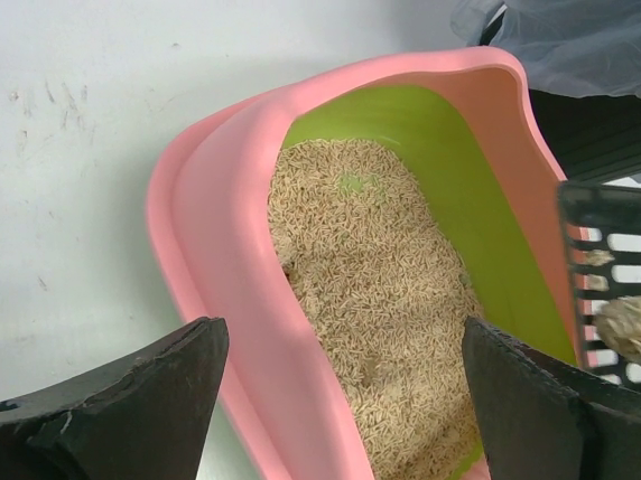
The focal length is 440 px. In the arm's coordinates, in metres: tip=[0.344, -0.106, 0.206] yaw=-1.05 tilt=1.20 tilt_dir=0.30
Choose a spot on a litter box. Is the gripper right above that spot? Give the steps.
Litter box: at (451, 112)
Going straight down, the gripper lands at: (287, 339)
Gap right in the image ≈ 0.148 m
Gap up in the image ≈ 0.192 m
Image right, in the arm's axes = (cos(yaw), sin(yaw)) = (cos(-1.05), sin(-1.05)) = (0.498, -0.867)
Image up, in the arm's axes = (-sin(yaw), cos(yaw)) = (0.867, 0.498)
Move = gap right × image right + gap up × image up = 0.148 × (0.498, -0.867) + 0.192 × (0.867, 0.498) = (0.240, -0.033) m
New position = tip + move = (0.344, -0.106) + (0.240, -0.033) = (0.584, -0.139) m
Distance to move = √(0.240² + (-0.033)²) = 0.242 m
Lined up (within 0.02 m)? 0.242 ≥ 0.02, so no
